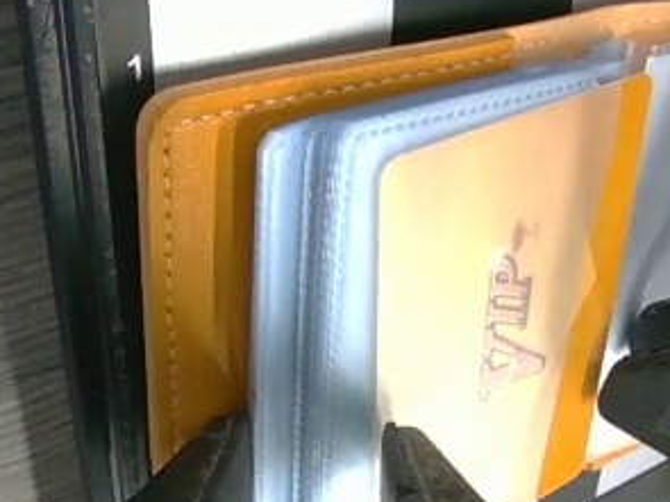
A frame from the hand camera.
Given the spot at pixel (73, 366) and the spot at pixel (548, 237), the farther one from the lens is the spot at pixel (548, 237).
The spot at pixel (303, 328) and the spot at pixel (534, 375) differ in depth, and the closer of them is the spot at pixel (303, 328).
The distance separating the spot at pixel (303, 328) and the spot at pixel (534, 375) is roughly 5.4 cm.
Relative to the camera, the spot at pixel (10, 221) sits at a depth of 14.0 cm.
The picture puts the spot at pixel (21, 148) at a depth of 13.7 cm.
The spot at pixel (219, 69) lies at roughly 12.6 cm from the camera.
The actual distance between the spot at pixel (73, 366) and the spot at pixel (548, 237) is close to 7.6 cm.
